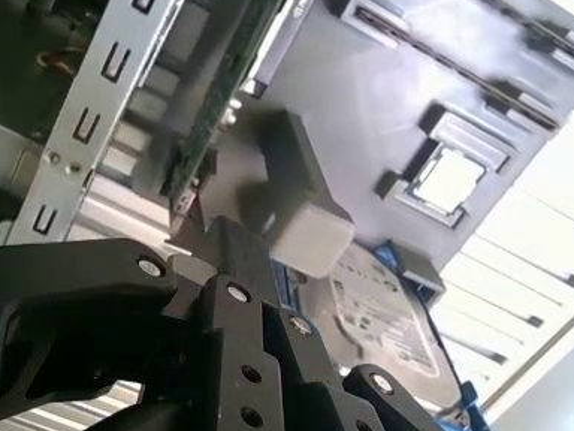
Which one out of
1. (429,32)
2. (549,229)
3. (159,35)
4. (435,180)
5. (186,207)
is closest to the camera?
(159,35)

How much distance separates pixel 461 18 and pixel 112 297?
0.980 ft

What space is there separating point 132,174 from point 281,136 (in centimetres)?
10.0

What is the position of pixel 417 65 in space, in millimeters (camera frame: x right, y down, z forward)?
(72, -84, 352)

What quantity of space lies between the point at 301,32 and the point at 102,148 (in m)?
0.183

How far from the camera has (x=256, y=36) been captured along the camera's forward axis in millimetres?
269

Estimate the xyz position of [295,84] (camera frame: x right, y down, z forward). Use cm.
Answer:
(0.4, -7.4, 34.9)

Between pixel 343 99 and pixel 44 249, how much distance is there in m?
0.278

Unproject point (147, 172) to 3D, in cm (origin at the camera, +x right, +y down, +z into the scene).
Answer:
(-8.8, -2.7, 37.0)

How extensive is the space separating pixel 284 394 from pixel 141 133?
282 mm

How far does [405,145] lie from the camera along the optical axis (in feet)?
1.227

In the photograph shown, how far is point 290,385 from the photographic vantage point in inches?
4.11

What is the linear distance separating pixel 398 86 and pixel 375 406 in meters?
0.274

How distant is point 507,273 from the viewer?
1.429 ft

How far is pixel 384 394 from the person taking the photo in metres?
0.113

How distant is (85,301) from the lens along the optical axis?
0.309ft

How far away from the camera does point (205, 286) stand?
0.399ft

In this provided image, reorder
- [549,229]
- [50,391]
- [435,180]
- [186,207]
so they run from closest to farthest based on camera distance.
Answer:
[50,391]
[186,207]
[435,180]
[549,229]

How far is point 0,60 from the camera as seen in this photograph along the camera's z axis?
0.238 meters

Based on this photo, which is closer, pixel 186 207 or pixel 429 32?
pixel 186 207

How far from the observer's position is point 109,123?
0.181 meters

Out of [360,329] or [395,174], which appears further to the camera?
[395,174]

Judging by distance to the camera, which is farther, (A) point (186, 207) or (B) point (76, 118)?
(A) point (186, 207)
